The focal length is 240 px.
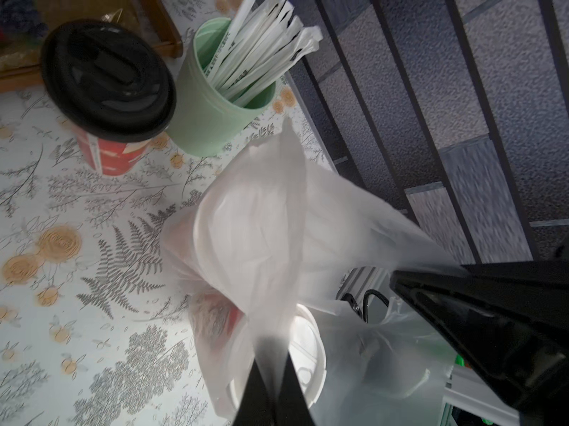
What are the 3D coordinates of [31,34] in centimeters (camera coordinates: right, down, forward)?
(-26.9, -17.8, 23.4)

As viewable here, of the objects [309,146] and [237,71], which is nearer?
[237,71]

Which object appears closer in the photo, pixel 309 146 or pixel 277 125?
pixel 277 125

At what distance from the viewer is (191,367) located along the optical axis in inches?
13.30

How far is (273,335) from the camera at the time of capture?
8.9 centimetres

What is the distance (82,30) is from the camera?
0.156 meters

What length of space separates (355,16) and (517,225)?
1.580 feet

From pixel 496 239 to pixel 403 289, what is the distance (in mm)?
509

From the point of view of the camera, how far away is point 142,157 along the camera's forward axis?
1.086ft

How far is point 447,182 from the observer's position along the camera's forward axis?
0.517 meters

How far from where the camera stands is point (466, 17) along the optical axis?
37.7cm

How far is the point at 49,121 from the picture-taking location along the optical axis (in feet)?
0.890

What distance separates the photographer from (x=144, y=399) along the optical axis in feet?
0.978

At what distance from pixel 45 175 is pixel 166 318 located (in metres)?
0.224

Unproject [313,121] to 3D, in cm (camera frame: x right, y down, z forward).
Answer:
(7.5, -22.4, 63.3)

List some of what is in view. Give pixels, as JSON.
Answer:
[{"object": "bag", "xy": [275, 220]}]

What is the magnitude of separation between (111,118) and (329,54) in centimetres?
49.5
